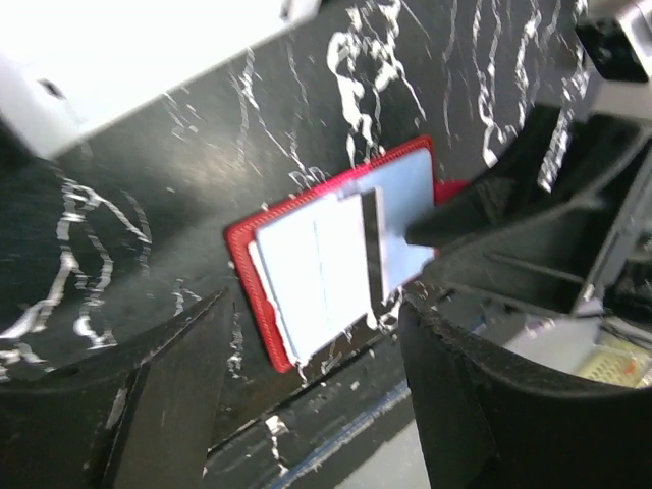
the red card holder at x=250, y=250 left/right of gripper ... Left.
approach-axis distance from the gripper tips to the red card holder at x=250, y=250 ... 5 centimeters.
